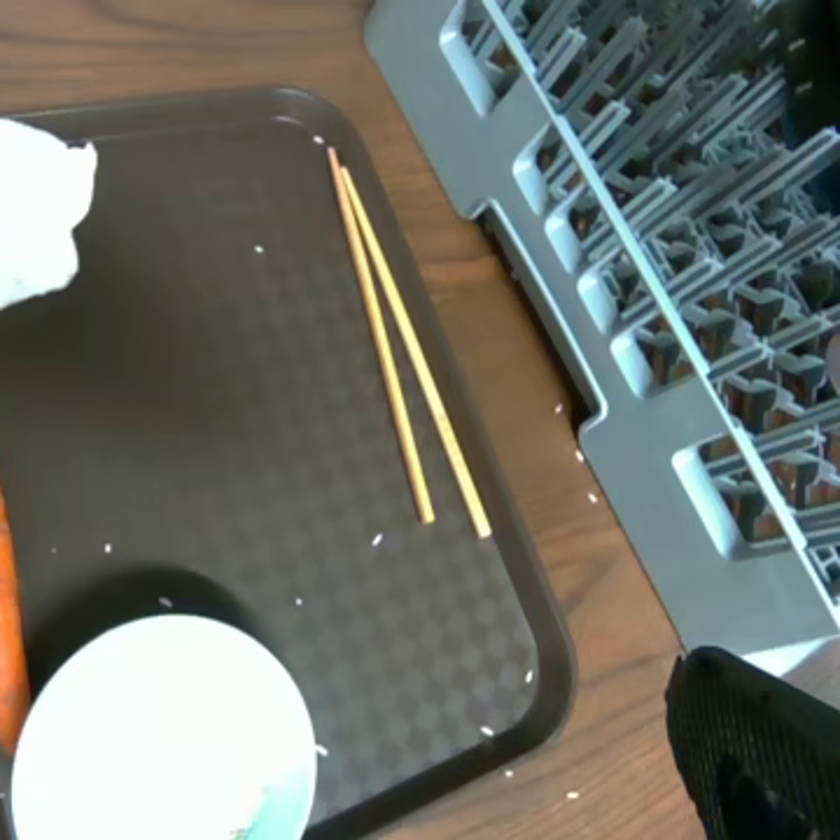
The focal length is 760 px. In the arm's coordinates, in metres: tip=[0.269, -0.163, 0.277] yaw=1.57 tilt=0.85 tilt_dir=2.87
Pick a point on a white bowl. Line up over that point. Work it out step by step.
White bowl: pixel (164, 745)
Spot straight below the gripper: (131, 696)
Offset right in the picture ≈ 0.016 m
Offset up in the picture ≈ -0.020 m
Picture right, in the arm's axes = (cos(yaw), sin(yaw)) = (cos(1.57), sin(1.57)) = (0.001, 1.000)
Picture up, in the arm's axes = (-sin(yaw), cos(yaw)) = (-1.000, 0.001)
Move = offset right × picture right + offset up × picture up = 0.016 × (0.001, 1.000) + (-0.020) × (-1.000, 0.001) = (0.020, 0.016) m
Target = tip + move = (0.269, -0.163) + (0.020, 0.016) = (0.289, -0.147) m
Length of the move = √(0.020² + 0.016²) = 0.026 m
Already lined up (within 0.02 m)? 0.026 ≥ 0.02, so no
